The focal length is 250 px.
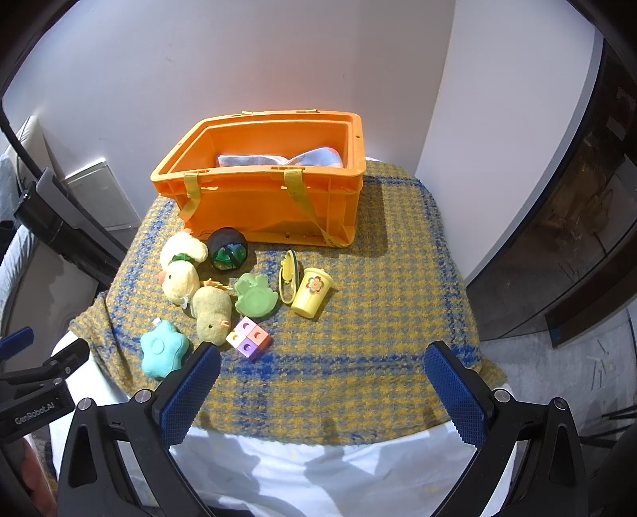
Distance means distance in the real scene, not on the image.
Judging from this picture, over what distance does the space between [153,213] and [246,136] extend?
0.247 m

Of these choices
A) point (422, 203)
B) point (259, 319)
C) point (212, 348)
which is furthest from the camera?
point (422, 203)

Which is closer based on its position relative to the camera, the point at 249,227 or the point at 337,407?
the point at 337,407

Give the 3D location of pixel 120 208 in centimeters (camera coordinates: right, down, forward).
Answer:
(-69.4, -22.1, 58.6)

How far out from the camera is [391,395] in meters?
0.241

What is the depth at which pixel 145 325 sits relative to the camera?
27.7 cm

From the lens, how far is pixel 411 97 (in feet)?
1.335

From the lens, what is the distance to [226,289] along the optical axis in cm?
29.3

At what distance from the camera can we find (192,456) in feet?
0.622

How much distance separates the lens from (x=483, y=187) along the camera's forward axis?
277mm

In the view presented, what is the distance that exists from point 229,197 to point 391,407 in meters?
0.321

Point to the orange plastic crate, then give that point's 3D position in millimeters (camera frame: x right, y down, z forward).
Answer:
[275,199], at (-63, -94, 295)

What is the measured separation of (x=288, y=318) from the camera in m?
0.297

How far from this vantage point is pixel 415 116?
449 mm

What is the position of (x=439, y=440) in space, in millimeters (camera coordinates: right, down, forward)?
(131, 191, 204)

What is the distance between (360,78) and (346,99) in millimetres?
60

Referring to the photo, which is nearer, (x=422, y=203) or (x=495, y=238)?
(x=495, y=238)

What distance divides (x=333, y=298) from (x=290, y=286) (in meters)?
0.061
